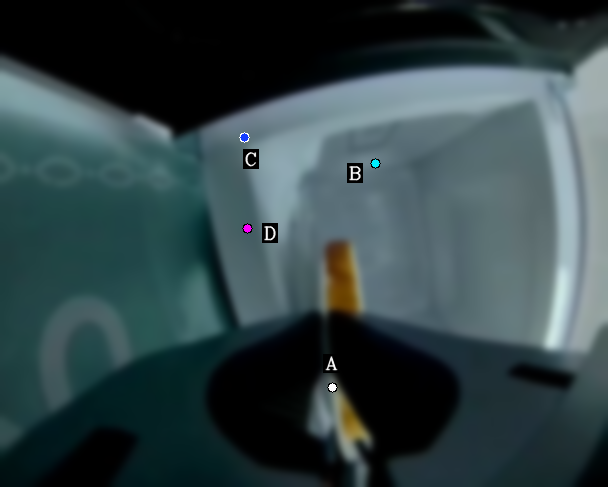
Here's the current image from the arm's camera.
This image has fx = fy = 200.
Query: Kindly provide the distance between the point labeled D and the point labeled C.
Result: Between the point labeled D and the point labeled C, the distance is 1.9 inches.
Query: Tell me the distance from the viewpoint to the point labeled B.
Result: The point labeled B sits 11.6 inches from the camera.
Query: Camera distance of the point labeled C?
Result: The point labeled C appears at a camera distance of 3.7 inches.
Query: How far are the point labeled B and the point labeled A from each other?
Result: Between the point labeled B and the point labeled A, the distance is 11.8 inches.
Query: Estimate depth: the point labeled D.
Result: Relative to the camera, the point labeled D sits at a depth of 4.2 inches.
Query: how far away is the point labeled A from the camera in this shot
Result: The distance between the lens and the point labeled A is 4.2 inches.
